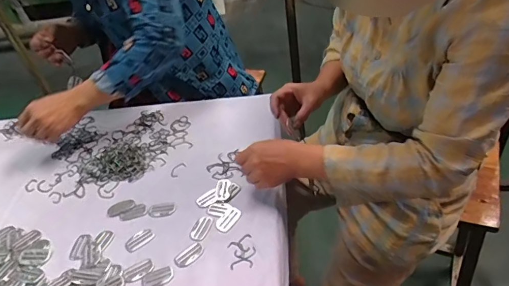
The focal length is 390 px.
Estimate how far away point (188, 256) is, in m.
0.60
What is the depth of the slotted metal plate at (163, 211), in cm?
67.9
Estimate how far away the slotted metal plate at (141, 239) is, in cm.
63.6
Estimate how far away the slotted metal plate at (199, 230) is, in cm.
64.1
